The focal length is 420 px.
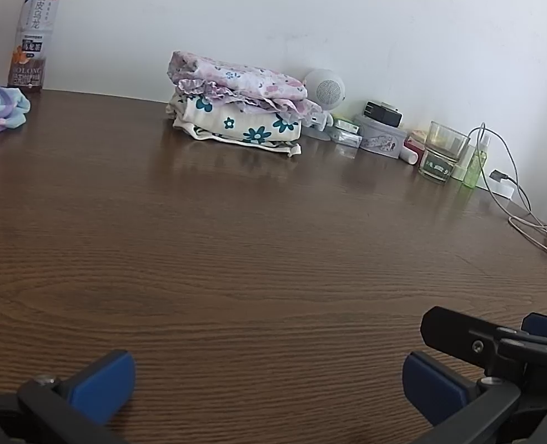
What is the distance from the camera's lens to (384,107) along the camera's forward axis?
2.679 feet

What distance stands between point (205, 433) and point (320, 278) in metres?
0.15

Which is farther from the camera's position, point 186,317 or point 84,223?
point 84,223

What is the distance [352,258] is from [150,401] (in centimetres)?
21.3

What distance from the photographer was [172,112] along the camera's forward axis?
1.894ft

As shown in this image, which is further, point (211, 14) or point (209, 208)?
point (211, 14)

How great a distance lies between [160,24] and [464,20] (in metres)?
0.68

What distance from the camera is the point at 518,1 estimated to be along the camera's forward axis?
842mm

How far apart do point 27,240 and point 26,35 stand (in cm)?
48.2

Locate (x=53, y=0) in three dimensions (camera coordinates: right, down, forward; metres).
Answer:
(-0.336, -0.352, 0.509)

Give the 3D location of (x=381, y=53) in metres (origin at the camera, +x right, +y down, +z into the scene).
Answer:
(0.228, -0.362, 0.807)

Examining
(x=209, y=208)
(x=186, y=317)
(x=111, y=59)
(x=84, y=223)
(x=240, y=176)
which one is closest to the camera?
(x=186, y=317)

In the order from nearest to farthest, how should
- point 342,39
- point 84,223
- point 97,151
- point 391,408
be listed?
point 391,408 → point 84,223 → point 97,151 → point 342,39

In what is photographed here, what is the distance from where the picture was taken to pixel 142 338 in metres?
0.18

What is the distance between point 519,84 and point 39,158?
1148mm

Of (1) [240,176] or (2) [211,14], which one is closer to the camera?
(1) [240,176]

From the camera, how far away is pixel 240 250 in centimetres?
28.1

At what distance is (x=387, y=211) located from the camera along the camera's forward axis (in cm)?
46.7

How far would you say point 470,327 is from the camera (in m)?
0.15

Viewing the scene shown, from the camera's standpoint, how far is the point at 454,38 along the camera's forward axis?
841mm

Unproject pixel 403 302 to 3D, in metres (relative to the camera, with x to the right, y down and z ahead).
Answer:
(0.093, 0.056, 0.281)

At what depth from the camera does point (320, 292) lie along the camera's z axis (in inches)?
10.25

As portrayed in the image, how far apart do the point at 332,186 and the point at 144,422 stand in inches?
15.46
